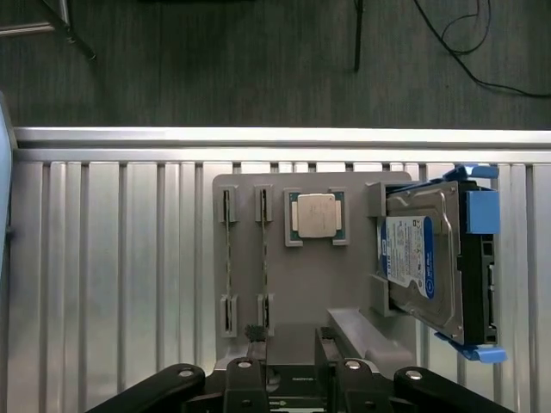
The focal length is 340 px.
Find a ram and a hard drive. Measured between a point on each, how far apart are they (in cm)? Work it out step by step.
Ram: pixel (265, 258), depth ~ 34.3 cm
Hard drive: pixel (426, 267), depth ~ 24.4 cm
Offset across the image ~ 11.9 cm
Depth offset = 34.3 - 24.4 = 9.9 cm
Straight-line distance = sqrt(offset across the image**2 + depth offset**2) = sqrt(11.9**2 + 9.9**2) = 15.5 cm
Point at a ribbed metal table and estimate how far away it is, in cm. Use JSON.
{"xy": [112, 284], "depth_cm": 35.1}
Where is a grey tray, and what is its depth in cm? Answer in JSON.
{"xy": [331, 284], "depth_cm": 34.9}
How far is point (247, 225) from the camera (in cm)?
34.8
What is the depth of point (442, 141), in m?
0.366
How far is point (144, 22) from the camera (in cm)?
120.1
